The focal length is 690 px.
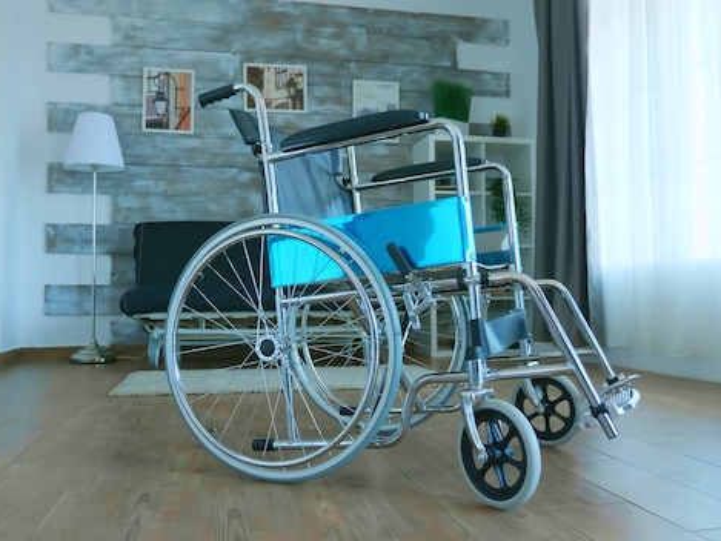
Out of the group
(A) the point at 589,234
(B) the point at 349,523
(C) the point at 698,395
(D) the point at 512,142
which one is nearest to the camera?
(B) the point at 349,523

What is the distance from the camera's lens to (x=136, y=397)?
2.29 meters

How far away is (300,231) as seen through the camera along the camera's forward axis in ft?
4.07

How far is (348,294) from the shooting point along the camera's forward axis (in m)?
1.23

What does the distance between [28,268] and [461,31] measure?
114 inches

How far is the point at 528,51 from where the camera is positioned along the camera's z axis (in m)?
4.14

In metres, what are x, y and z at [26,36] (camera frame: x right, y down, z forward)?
(-1.85, -1.30, 3.83)

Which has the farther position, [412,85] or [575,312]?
[412,85]

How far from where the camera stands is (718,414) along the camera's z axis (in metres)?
1.82

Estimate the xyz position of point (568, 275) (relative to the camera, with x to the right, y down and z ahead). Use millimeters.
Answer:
(979, 25, 3242)

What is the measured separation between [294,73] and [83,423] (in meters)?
2.78

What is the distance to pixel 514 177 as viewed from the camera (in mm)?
3993

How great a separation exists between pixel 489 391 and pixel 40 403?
1.62 meters

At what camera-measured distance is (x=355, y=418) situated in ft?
3.61

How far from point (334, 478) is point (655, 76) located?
2279 millimetres

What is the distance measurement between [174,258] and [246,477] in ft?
8.41

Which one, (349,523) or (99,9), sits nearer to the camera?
(349,523)

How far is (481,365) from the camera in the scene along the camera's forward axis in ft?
3.42

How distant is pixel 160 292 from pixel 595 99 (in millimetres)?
2198

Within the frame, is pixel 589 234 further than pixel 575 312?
Yes

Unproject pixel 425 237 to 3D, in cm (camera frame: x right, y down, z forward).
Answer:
(11, -5, 114)

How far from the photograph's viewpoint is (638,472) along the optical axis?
1.22m

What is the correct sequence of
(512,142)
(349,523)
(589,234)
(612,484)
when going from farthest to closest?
(512,142) → (589,234) → (612,484) → (349,523)
